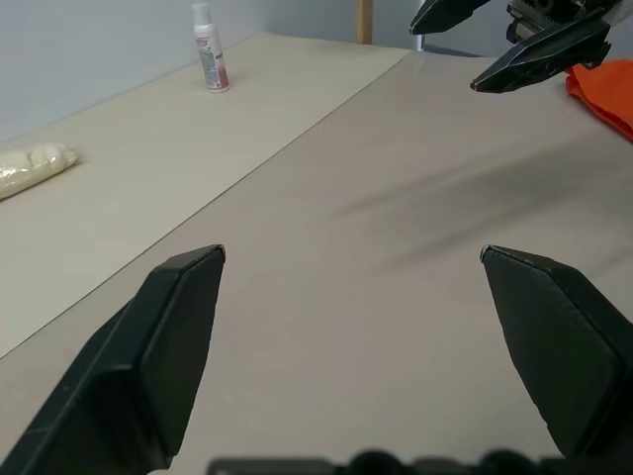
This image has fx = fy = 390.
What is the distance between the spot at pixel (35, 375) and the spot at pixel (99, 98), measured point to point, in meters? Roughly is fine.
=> The Euclidean distance from the spot at pixel (35, 375) to the spot at pixel (99, 98) measures 0.51 m.
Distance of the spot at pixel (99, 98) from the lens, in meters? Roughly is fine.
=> The depth of the spot at pixel (99, 98) is 0.63 m.
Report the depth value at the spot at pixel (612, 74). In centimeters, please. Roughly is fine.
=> In camera coordinates, the spot at pixel (612, 74) has a depth of 53 cm.
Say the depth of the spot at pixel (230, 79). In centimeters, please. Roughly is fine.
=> The distance between the lens and the spot at pixel (230, 79) is 68 cm.
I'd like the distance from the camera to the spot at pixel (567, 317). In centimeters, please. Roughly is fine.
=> From the lens, the spot at pixel (567, 317) is about 7 cm away.
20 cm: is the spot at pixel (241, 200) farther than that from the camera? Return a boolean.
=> true
